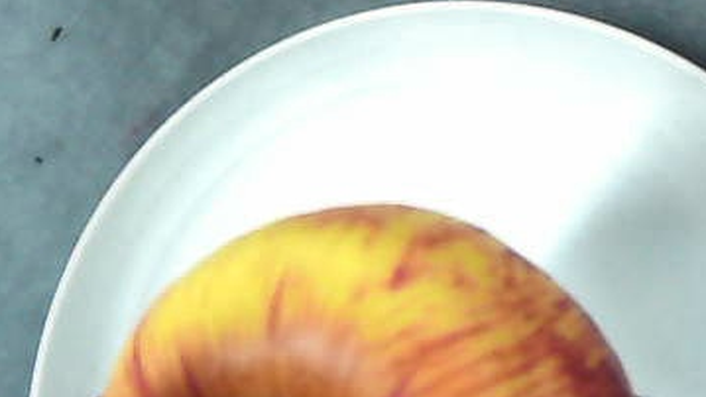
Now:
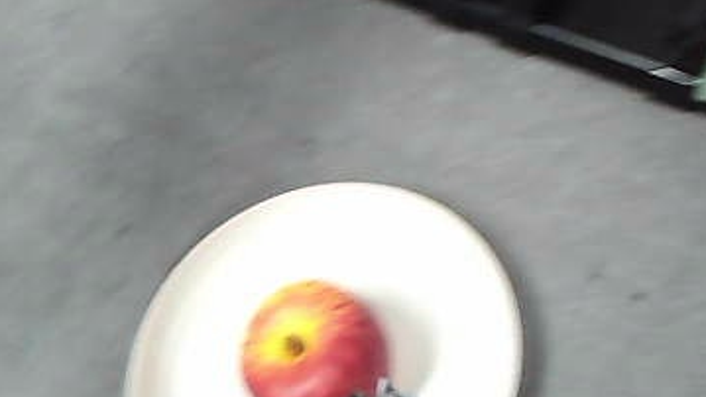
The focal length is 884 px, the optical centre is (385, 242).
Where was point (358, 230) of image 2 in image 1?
[531, 109]
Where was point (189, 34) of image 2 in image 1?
out of view
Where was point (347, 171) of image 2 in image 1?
out of view
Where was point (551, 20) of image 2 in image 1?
out of view
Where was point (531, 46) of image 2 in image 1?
out of view
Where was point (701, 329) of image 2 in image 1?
out of view
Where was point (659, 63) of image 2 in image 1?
out of view
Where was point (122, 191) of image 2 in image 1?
out of view
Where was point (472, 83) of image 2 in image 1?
out of view
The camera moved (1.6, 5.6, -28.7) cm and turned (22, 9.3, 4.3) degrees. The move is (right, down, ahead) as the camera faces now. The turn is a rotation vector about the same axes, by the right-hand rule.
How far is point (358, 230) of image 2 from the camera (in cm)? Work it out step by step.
Match in image 1: (531, 109)
Lens distortion: small
With the camera's turn undone = (531, 109) rotated by (-22, -9.3, -4.3) degrees = (388, 448)
Parallax in y = 448 - 230 = 218 px
Pixels from centre = 448 - 242 = 206 px
Depth = (focal length · move down - pixels from centre · move ahead) / parallax = (884 · 5.6 - 206 · (-28.7)) / 218 = (4950.4 - (-5912.2)) / 218 = 10862.6 / 218 = 49.8 cm
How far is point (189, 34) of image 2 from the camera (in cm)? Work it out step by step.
Match in image 1: out of view, so can't triangulate
Depth by eye ≈ 60.2 cm
